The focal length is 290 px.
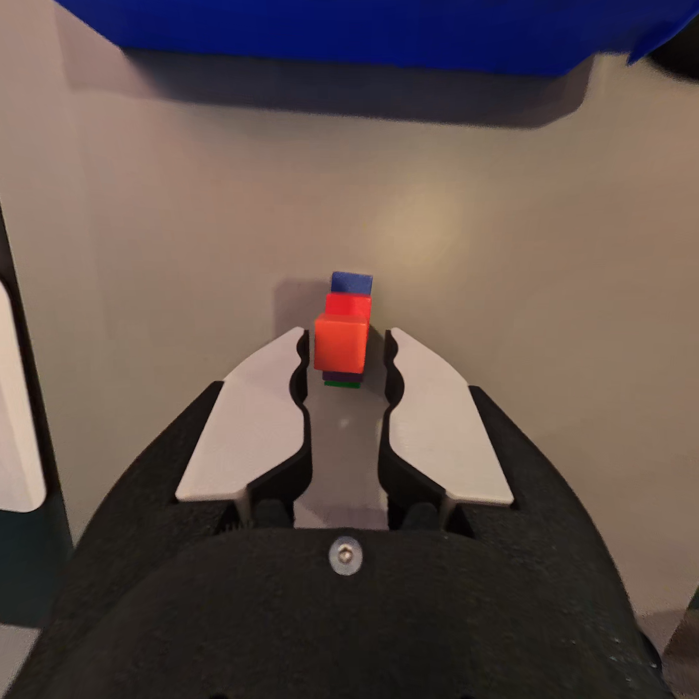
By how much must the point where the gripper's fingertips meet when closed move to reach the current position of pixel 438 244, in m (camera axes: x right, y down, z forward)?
(0.061, -0.063, 0.053)

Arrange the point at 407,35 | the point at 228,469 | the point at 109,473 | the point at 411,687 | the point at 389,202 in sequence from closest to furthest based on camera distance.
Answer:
the point at 411,687
the point at 228,469
the point at 407,35
the point at 389,202
the point at 109,473

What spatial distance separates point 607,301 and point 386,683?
250 millimetres

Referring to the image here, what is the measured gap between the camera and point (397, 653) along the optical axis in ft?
0.130

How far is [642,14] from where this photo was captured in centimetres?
11.6

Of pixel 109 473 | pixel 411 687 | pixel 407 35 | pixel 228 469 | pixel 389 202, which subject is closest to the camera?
pixel 411 687

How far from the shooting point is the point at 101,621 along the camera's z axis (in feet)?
0.145

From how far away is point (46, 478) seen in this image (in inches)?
10.55

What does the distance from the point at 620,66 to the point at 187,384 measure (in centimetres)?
34.8

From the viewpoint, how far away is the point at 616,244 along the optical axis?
192 millimetres

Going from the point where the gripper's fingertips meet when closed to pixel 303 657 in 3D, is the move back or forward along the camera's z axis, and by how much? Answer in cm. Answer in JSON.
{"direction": "back", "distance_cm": 10.5}

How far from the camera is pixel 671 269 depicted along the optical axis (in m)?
0.193

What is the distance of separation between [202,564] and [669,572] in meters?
0.401

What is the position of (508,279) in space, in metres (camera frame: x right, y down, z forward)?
(0.109, -0.048, 0.201)

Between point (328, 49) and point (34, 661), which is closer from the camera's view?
point (34, 661)

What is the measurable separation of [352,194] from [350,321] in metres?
0.102

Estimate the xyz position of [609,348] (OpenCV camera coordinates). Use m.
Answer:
(0.186, -0.001, 0.210)

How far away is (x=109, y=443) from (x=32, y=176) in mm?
206

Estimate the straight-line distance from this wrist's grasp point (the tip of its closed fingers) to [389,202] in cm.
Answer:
10.4

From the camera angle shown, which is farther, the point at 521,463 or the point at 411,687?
the point at 521,463

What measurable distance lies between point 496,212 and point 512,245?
24 mm

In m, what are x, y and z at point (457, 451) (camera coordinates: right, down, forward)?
(0.027, 0.025, 0.072)

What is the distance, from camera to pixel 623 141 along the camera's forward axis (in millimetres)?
176

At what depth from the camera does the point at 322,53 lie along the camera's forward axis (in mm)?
164

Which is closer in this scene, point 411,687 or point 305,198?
point 411,687

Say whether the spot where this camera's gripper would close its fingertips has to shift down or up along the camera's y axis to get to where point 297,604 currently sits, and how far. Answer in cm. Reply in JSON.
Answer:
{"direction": "down", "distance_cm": 4.6}

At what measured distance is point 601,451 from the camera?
0.231 m
